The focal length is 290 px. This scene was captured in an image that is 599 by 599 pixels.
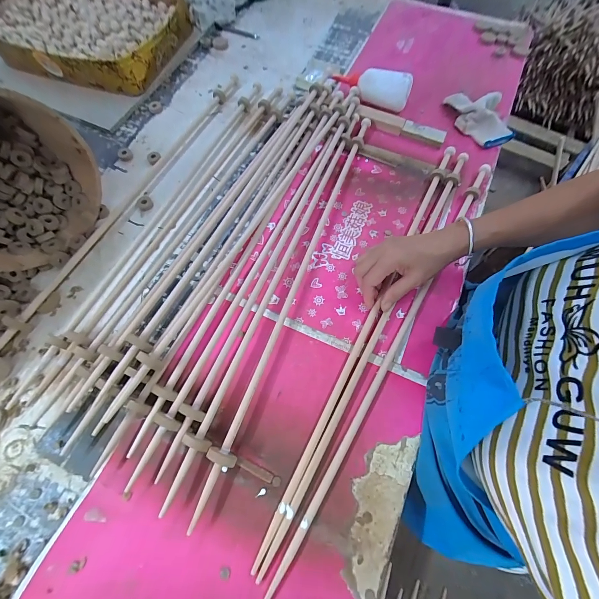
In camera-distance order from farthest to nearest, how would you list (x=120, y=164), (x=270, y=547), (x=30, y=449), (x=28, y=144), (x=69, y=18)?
(x=69, y=18)
(x=120, y=164)
(x=28, y=144)
(x=30, y=449)
(x=270, y=547)

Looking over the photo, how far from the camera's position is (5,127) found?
1.427ft

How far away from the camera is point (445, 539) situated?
35.9 centimetres

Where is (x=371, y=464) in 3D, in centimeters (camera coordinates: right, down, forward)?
(9.0, 20.6, 36.7)

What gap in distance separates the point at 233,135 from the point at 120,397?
515 mm

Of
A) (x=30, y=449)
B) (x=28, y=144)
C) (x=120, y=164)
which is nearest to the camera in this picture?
(x=30, y=449)

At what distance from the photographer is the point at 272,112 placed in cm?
58.7

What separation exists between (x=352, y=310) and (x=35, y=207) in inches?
20.67

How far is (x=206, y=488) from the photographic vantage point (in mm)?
350

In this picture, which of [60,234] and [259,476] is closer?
[259,476]

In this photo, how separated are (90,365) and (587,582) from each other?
0.498 meters

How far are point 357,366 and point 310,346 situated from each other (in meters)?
0.071

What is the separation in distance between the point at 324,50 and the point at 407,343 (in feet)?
2.297

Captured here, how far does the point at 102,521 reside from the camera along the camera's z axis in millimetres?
342

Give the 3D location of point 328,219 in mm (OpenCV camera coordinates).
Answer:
(49, -137, 502)

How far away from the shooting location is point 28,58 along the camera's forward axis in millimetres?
600

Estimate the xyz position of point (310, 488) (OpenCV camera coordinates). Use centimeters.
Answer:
(1.3, 22.7, 35.2)

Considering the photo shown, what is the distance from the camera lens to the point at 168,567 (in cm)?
32.7

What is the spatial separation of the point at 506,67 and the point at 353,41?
345 millimetres

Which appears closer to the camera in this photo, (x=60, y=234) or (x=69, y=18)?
(x=60, y=234)

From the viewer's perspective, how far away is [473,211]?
0.512m

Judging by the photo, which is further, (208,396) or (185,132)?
(185,132)

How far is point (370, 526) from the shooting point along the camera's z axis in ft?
1.122
